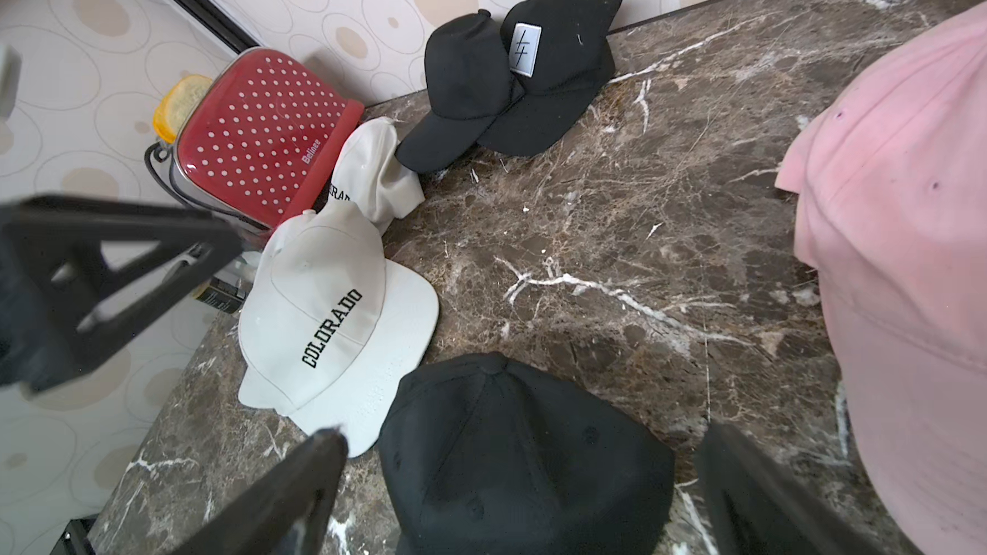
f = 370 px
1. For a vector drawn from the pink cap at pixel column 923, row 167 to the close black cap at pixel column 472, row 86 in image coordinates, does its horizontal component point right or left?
Left.
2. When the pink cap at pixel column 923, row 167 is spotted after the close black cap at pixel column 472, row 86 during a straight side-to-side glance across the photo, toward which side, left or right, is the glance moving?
Right.
